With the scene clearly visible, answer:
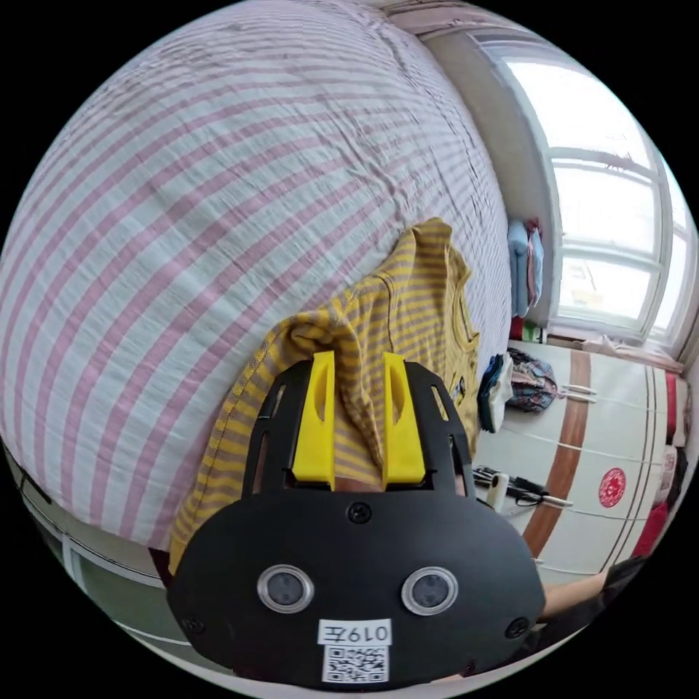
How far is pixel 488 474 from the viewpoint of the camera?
130.1 cm

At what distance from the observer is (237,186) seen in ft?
0.416

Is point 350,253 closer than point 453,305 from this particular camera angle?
Yes

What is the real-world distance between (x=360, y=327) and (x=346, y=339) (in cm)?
3.3

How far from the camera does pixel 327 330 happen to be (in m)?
0.183

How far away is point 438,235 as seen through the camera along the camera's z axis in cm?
28.6

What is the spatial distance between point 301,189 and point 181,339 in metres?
0.181

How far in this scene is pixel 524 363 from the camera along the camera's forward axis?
4.861 feet

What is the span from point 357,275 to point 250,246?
5.20 inches

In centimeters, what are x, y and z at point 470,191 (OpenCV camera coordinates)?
(39.6, -53.9, 49.0)

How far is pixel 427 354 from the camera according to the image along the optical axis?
35.9 cm

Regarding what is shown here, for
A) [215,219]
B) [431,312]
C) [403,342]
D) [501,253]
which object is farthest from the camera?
[501,253]

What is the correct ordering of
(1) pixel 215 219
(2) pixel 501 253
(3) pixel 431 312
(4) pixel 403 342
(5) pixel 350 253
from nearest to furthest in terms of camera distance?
(1) pixel 215 219, (5) pixel 350 253, (4) pixel 403 342, (3) pixel 431 312, (2) pixel 501 253

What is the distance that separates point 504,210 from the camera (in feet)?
3.306

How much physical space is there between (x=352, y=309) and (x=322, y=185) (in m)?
0.150

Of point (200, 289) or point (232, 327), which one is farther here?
point (232, 327)

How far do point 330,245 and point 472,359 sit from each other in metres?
0.602

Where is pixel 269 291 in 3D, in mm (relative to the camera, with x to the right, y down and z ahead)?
(-76, -56, 173)

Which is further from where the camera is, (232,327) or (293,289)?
(293,289)

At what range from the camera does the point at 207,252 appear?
131 mm

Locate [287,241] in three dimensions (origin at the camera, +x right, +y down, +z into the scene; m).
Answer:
(-0.061, -0.106, 0.173)

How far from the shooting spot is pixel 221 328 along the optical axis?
15.1 cm

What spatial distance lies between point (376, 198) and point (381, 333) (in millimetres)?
198
